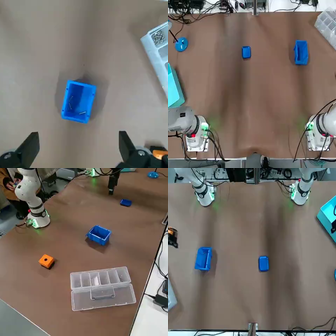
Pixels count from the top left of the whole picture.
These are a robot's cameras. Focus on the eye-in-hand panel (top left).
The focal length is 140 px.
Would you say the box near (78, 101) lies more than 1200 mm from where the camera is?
No.
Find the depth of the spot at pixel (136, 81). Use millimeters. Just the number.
583
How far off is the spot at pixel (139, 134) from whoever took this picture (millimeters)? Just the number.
615
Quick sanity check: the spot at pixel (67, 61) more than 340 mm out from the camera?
Yes.
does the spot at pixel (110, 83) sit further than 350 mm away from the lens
Yes.
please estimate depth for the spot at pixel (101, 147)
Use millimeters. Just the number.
636
